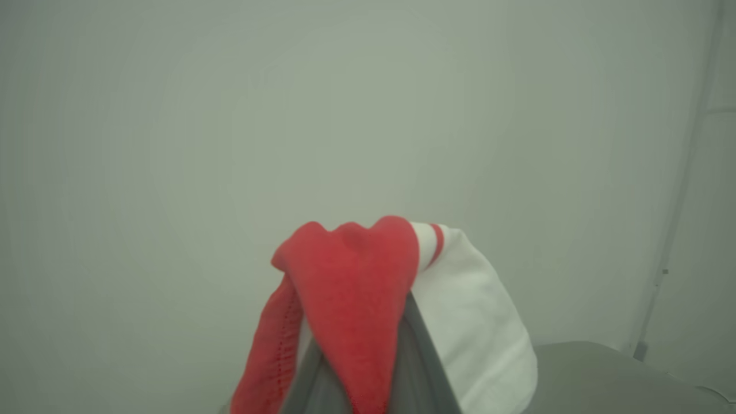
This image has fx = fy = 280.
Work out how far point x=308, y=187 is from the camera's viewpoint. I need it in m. 0.637 m
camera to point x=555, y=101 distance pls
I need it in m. 0.683 m
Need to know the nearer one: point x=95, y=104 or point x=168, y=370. point x=95, y=104
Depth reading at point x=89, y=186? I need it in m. 0.525 m
